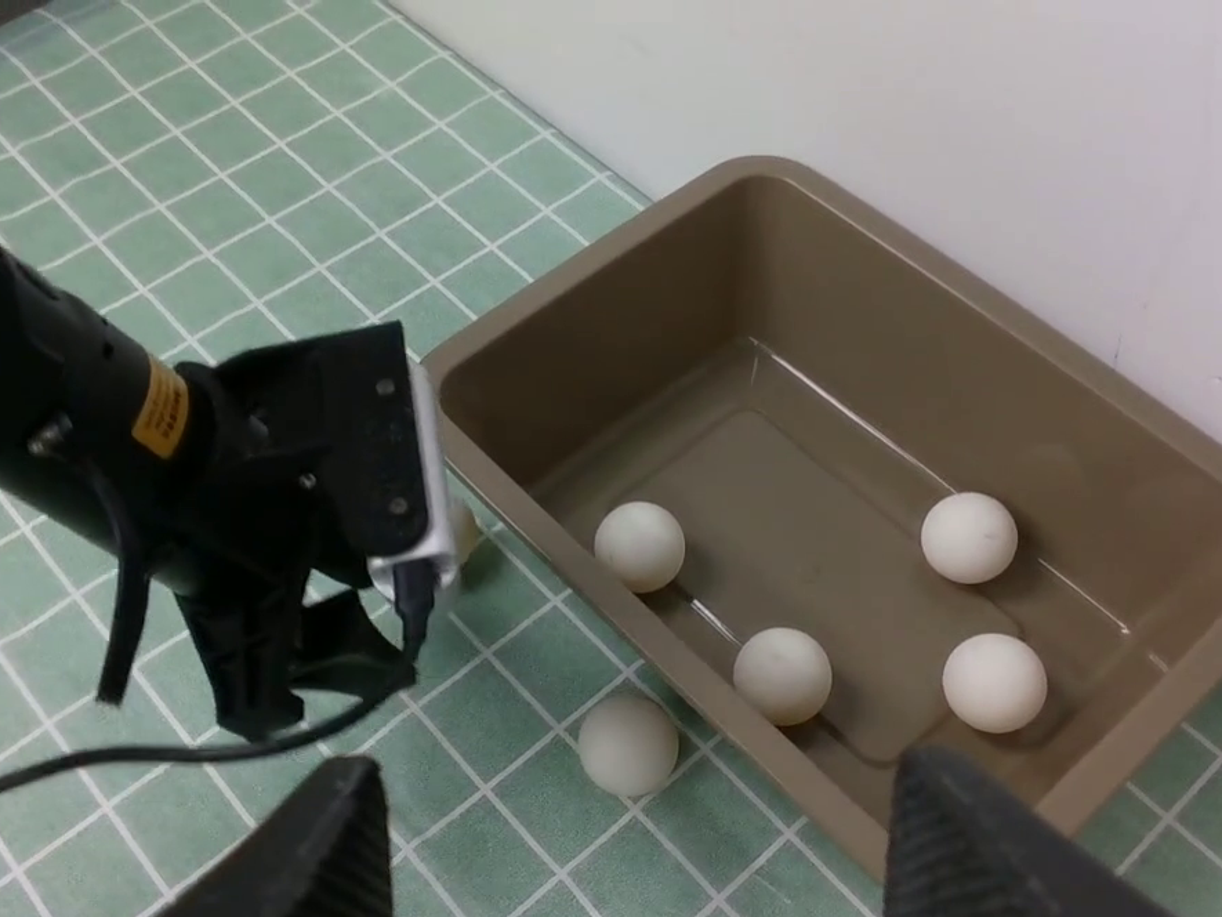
Scanned at equal distance, which of the box at 760,370 or the plain ball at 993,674 would fill fewer pixels of a time-of-flight sensor's image?
(A) the plain ball (B) the box
(A)
After a quarter turn to the left, which edge would the plain ball be closer to, the top or bottom?
(A) top (B) bottom
(A)
If a slot were cut just big enough for the box at 760,370 to pass through lying flat, could the plain ball also pass through it?
(A) no (B) yes
(B)
If this photo were printed as a transparency, would the plain ball appear on the right or left when viewed face-down?
(A) left (B) right
(A)
